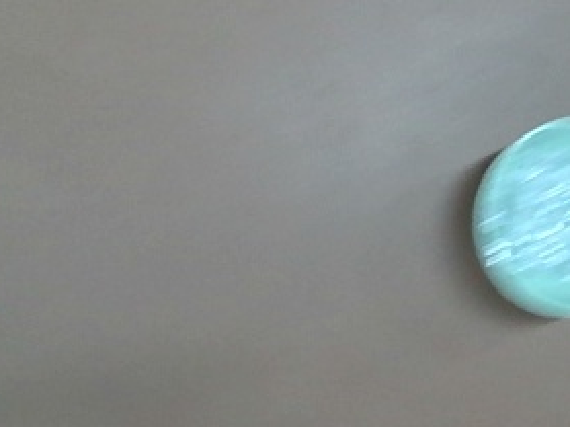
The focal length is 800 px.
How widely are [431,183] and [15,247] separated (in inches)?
11.55

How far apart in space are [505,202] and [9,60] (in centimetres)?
35.3

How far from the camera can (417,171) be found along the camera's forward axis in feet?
1.885

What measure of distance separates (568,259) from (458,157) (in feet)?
0.359

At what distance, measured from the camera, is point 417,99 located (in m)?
0.575

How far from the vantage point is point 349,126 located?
0.573m

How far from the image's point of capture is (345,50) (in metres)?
0.573

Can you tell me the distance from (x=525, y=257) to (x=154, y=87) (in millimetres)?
286

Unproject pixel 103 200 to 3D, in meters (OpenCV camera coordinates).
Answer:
(-0.124, -0.009, 0.564)

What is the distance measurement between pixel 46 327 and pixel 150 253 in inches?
3.41

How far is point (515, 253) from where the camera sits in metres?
0.549

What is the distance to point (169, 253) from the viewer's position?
1.856ft

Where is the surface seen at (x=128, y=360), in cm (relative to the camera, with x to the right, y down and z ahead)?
(-10.8, 10.3, 56.4)

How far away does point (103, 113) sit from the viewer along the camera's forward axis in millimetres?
565

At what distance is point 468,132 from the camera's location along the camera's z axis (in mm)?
576

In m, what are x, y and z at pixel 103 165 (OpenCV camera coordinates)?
(-0.123, -0.033, 0.565)

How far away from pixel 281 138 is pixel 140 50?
4.48 inches

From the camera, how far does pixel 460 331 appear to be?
0.574 m
